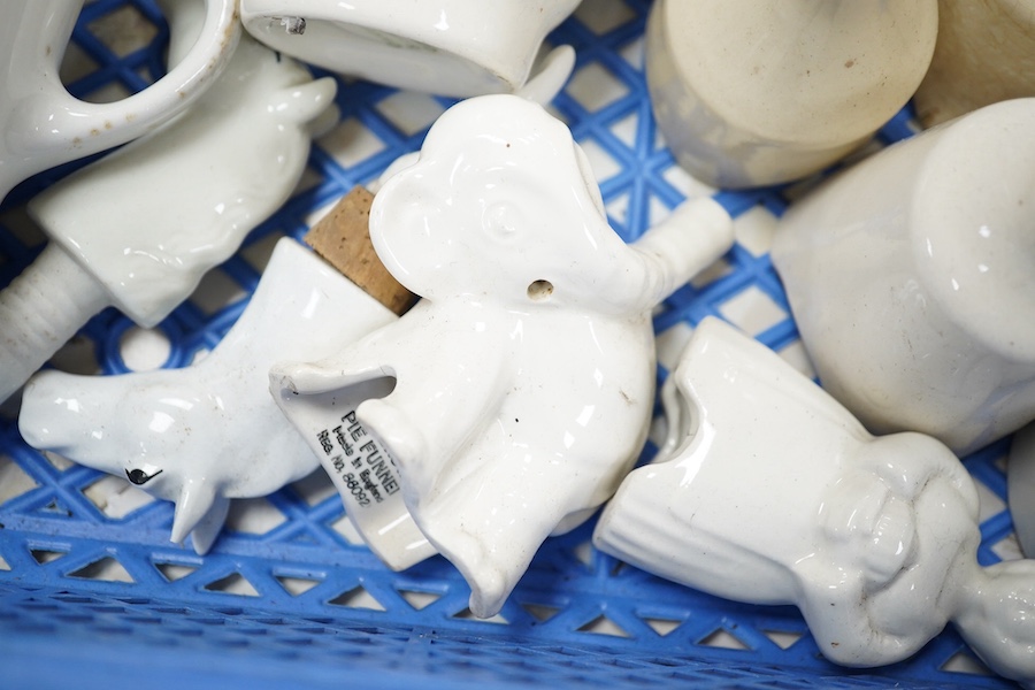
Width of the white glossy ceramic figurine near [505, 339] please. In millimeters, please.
It measures about 65 millimeters.
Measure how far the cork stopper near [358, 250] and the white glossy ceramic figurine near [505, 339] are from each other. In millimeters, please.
Looks like 37 millimeters.
